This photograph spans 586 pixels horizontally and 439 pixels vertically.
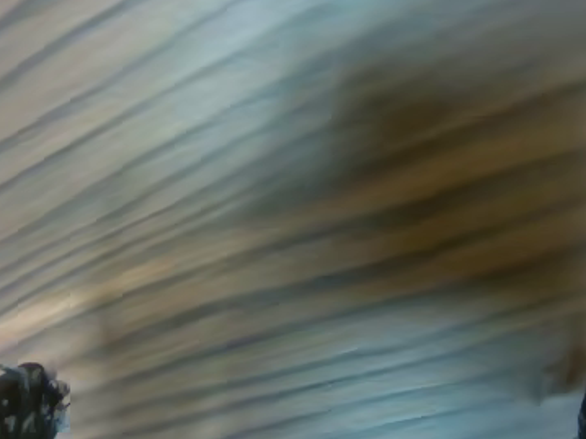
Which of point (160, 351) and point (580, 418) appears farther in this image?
point (160, 351)

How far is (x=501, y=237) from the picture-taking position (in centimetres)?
9.8

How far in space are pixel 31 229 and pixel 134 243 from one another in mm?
23

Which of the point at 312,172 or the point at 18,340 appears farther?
the point at 18,340

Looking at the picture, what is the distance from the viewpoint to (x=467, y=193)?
9.7cm

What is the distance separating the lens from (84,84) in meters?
0.105

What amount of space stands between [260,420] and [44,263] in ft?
0.189

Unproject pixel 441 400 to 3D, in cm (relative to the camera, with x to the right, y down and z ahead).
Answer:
(3.1, 3.8, 10.9)

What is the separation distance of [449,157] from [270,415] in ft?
0.221

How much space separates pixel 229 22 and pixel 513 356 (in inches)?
3.34

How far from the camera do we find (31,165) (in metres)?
0.112

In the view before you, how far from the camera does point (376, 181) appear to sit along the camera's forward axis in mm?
100

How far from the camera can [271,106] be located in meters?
0.100

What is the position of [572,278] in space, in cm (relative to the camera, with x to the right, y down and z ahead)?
(5.3, 1.1, 9.8)

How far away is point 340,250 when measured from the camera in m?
0.105

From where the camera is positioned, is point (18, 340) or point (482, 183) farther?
point (18, 340)

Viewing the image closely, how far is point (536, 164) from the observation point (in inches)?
3.68

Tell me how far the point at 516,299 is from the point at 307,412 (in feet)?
0.164

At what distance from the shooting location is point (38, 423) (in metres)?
0.091

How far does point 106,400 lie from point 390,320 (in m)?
0.067

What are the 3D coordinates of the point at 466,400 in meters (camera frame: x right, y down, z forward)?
(0.036, 0.037, 0.108)
